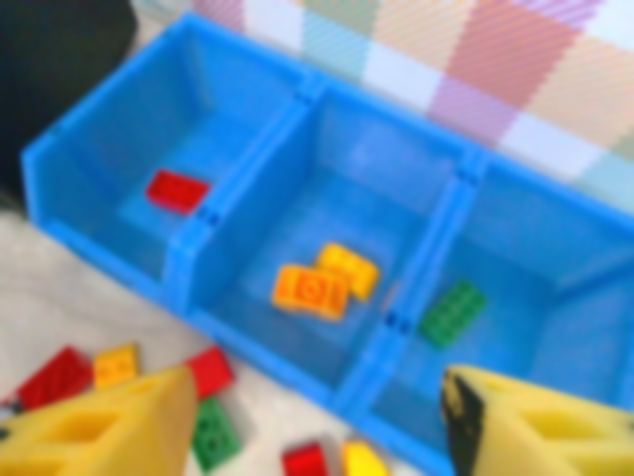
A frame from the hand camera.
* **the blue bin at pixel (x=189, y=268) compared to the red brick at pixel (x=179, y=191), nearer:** blue bin
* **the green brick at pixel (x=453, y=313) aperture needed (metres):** 0.03
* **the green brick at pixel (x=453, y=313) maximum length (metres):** 0.07
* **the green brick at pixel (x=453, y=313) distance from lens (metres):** 0.36
